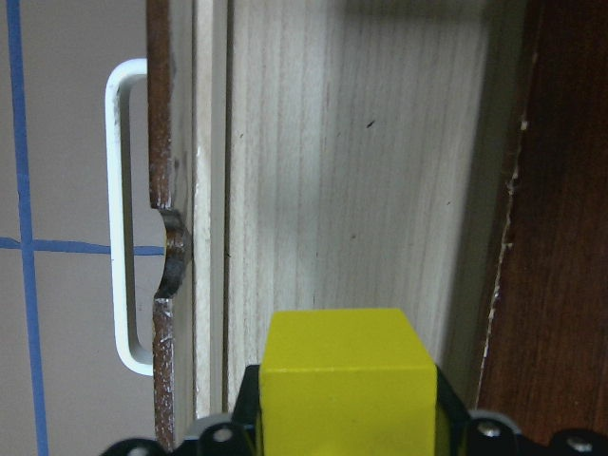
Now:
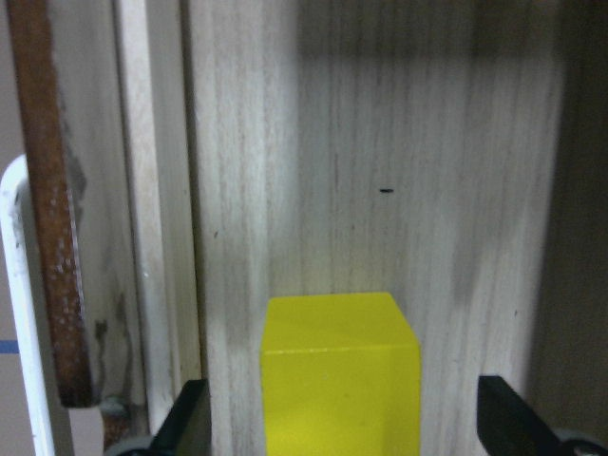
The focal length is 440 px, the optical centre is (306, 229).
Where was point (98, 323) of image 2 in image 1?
[175, 159]
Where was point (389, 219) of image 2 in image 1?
[363, 132]
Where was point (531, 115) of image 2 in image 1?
[465, 62]
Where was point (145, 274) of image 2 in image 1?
[198, 144]
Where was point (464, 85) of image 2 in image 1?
[419, 37]
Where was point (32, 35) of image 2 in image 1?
out of view
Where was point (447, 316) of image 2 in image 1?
[401, 206]
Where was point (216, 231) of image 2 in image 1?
[241, 133]
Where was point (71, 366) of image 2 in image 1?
[161, 180]
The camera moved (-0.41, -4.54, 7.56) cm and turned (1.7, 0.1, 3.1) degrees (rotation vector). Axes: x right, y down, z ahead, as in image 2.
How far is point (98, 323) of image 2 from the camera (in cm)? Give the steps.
Same point in image 1: (175, 159)
Lens distortion: small
Without the rotation = (175, 159) rotated by (-1.7, -0.1, -3.1) degrees = (171, 179)
Shift in y = 179 − 323 = -144 px
Pixels from centre = 179 − 229 = -50 px
Depth = (focal length × move down − pixels from centre × move ahead) / shift = (440 × (-4.54) − (-50) × 7.56) / (-144) = (-1997.6 − (-378)) / (-144) = -1619.6 / (-144) = 11.2 cm
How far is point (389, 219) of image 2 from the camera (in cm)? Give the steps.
Same point in image 1: (363, 132)
Lens distortion: small
Without the rotation = (363, 132) rotated by (-1.7, -0.1, -3.1) degrees = (357, 143)
Shift in y = 143 − 219 = -76 px
Pixels from centre = 143 − 229 = -86 px
Depth = (focal length × move down − pixels from centre × move ahead) / shift = (440 × (-4.54) − (-86) × 7.56) / (-76) = (-1997.6 − (-650.16)) / (-76) = -1347.44 / (-76) = 17.7 cm
